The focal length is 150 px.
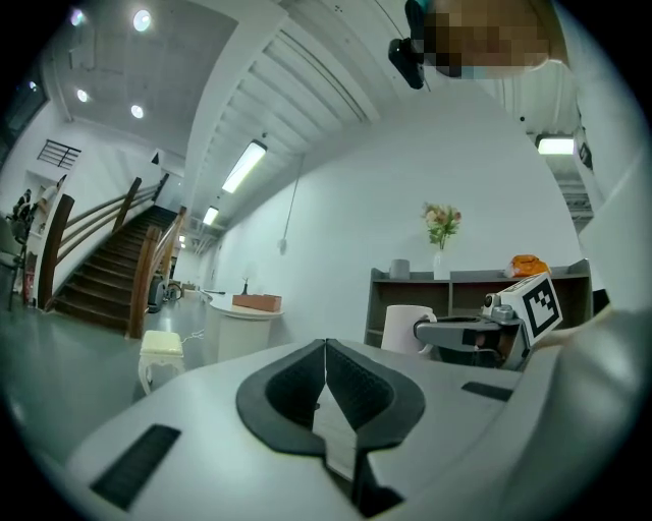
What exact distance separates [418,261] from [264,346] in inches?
39.02

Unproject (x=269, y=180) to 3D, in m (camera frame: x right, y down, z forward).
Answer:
(-0.957, -1.374, 2.350)

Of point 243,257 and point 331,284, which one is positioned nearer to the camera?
point 331,284

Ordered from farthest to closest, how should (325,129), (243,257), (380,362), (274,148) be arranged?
(243,257) → (274,148) → (325,129) → (380,362)

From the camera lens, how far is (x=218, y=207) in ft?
10.87

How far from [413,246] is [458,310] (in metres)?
0.35

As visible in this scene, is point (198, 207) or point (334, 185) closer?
point (334, 185)

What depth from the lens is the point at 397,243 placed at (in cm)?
74.6

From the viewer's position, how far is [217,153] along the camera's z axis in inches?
67.97

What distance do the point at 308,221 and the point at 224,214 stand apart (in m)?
3.67

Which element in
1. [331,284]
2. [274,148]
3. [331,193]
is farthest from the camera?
[274,148]

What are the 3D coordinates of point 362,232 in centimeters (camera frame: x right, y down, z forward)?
(22.1, -17.6, 91.2)

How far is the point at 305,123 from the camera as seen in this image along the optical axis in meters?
1.36

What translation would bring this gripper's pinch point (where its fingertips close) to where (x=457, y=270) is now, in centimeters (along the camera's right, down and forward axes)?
(54.9, -1.6, 42.2)

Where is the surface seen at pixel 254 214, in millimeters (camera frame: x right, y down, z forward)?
(-1225, -809, 2431)

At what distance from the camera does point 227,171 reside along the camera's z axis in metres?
2.13

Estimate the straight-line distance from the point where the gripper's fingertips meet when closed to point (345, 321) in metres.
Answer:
0.79

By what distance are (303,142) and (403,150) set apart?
1.33 meters

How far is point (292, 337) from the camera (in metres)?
1.08

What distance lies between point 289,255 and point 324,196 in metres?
0.60

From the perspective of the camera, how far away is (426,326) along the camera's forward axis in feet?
0.53

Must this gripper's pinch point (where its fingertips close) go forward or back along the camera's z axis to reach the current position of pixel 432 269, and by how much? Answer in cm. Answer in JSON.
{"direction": "forward", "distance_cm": 49.3}

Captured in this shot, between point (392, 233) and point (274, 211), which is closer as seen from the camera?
point (392, 233)

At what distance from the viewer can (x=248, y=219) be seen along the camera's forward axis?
261.8cm

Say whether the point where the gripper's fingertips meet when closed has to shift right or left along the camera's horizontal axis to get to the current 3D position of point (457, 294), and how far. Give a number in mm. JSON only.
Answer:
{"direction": "right", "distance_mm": 498}

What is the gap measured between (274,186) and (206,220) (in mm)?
2445

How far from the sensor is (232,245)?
292.7 centimetres
